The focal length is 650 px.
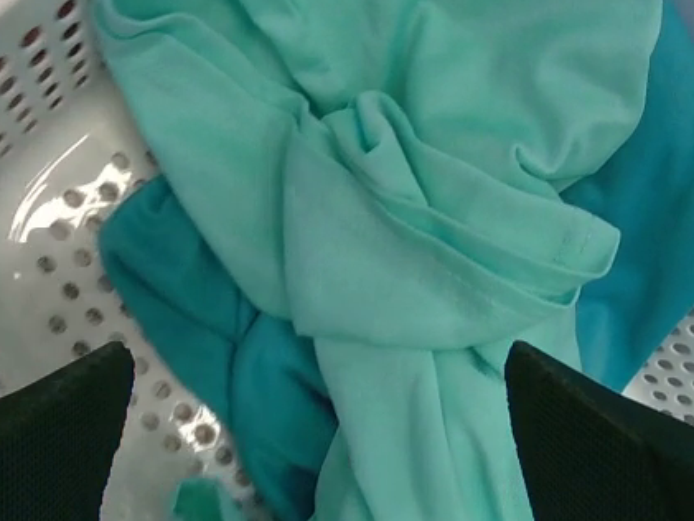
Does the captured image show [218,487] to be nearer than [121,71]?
No

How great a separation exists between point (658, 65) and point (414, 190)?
9.2 centimetres

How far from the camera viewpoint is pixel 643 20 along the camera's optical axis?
199mm

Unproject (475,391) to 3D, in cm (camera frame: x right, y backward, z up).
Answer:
(4.2, -21.2, -4.3)

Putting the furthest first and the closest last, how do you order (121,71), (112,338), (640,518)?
(112,338) > (121,71) > (640,518)

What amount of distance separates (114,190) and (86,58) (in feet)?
0.17

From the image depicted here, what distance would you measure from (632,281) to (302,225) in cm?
14.4

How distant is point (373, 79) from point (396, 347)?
0.299 ft

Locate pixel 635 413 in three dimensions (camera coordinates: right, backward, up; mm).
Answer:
(45, -101, -24)

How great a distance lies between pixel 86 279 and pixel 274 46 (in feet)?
0.34

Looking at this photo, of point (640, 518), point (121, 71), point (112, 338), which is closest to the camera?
point (640, 518)

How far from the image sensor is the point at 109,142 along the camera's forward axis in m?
0.23

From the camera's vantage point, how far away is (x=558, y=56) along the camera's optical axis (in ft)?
0.68

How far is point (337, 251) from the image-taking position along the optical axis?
0.21m

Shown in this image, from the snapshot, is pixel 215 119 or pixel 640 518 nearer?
pixel 640 518

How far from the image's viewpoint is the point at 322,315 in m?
0.21

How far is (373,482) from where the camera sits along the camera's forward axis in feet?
0.69

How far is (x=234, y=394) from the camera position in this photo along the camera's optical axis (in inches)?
9.09

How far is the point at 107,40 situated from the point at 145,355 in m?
0.11

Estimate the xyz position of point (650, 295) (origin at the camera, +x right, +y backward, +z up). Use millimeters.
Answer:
(125, -271, -15)

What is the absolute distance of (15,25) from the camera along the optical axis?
14.7 cm

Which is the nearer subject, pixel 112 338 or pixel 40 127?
pixel 40 127

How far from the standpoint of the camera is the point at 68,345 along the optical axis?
22.0cm
